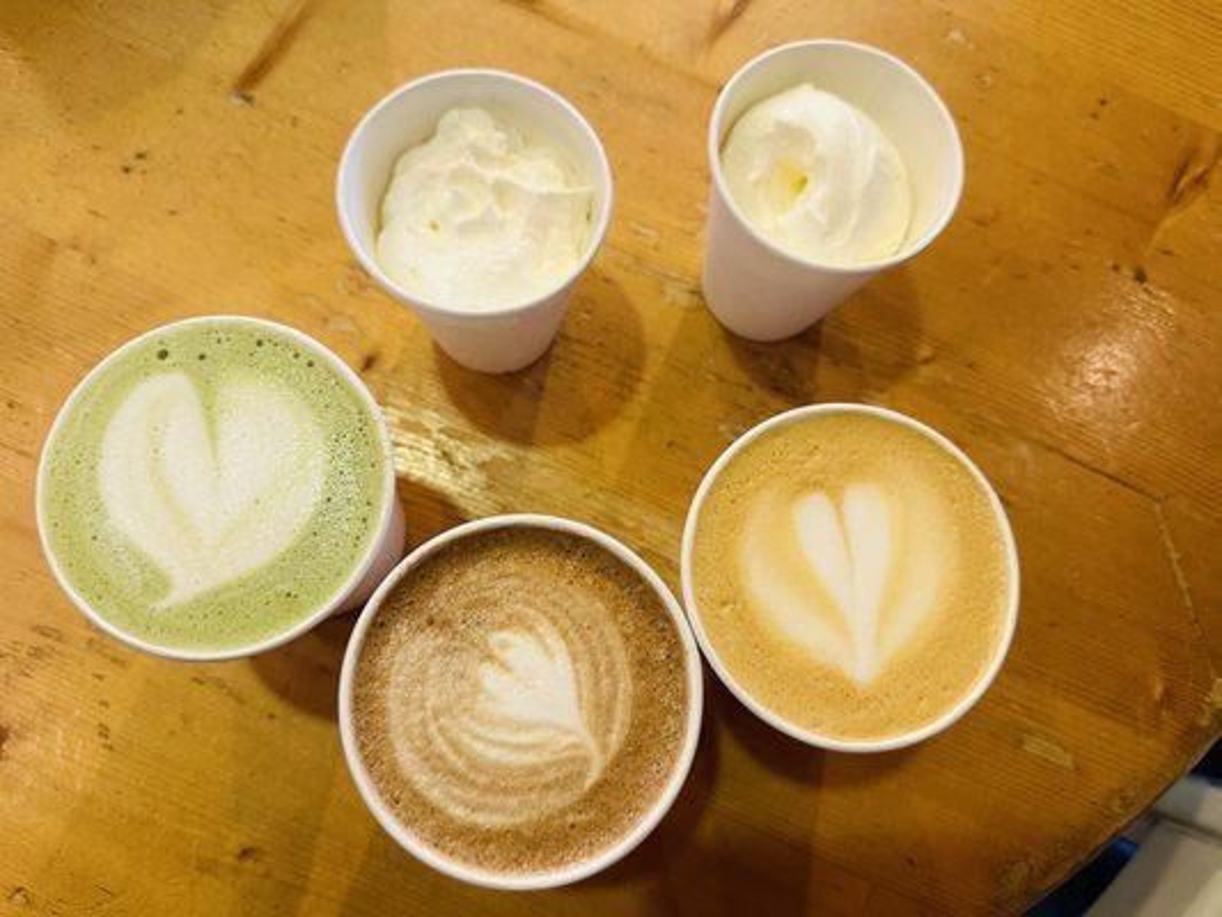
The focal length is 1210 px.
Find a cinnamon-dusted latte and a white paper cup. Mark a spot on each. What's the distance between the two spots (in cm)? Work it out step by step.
Cinnamon-dusted latte: pixel (519, 700), depth ≈ 30.0 cm
White paper cup: pixel (652, 812), depth ≈ 29.1 cm
Offset in the image plane ≈ 4.1 cm
Depth offset = 30.0 - 29.1 = 0.9 cm
Straight-line distance = sqrt(offset in the image plane^2 + depth offset^2) = sqrt(4.1^2 + 0.9^2) = 4.2 cm
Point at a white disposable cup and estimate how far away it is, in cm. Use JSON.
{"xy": [356, 578], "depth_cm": 29.2}
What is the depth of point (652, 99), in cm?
37.1
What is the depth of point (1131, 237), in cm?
36.7
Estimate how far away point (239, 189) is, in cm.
36.0
